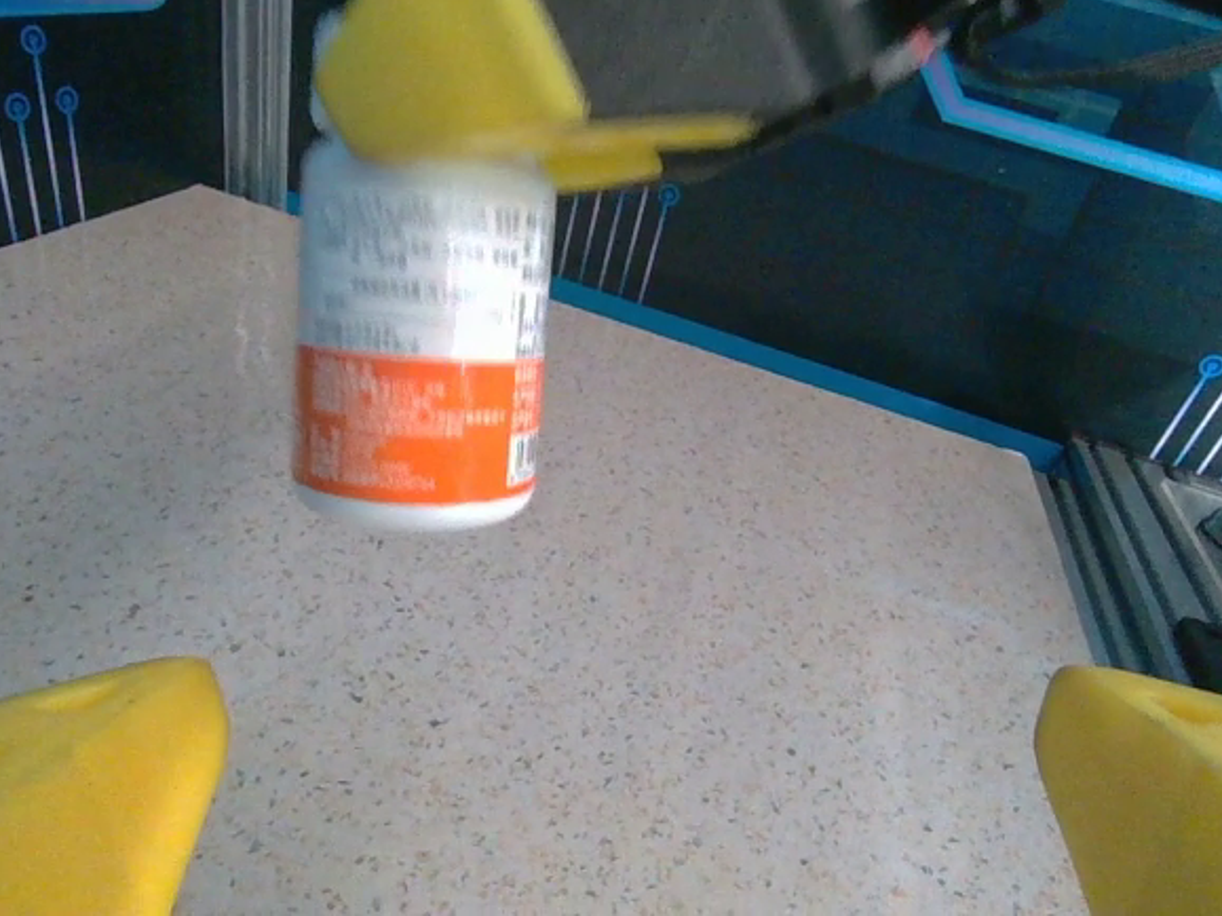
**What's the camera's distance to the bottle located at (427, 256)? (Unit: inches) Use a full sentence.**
The range from the camera to the bottle located at (427, 256) is 4.9 in.

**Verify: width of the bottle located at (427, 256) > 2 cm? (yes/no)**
Yes

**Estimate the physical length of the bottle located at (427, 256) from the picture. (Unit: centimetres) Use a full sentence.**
Physically, the bottle located at (427, 256) is about 5.7 cm in length.

